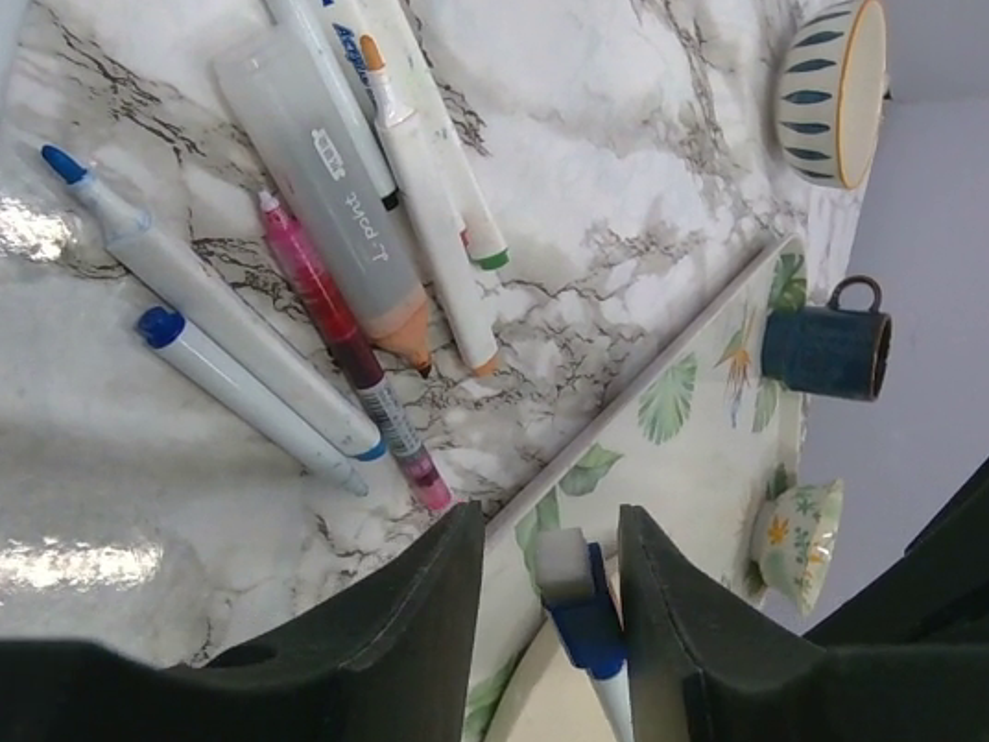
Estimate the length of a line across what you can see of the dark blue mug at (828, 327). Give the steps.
Actual size ≈ 7.9 cm
Endpoints: (818, 394), (834, 288)
Size in the image = √((834 - 818)² + (394 - 288)²) = 107 px
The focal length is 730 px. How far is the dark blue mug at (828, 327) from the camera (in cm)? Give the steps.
Distance = focal length × actual size / size in the image = 730 × 7.9 / 107 = 53.9 cm
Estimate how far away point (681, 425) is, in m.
0.423
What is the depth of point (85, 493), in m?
0.159
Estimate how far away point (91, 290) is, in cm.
15.2
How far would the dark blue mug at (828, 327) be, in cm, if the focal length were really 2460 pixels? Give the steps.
Distance = focal length × actual size / size in the image = 2460 × 7.9 / 107 = 181.6 cm
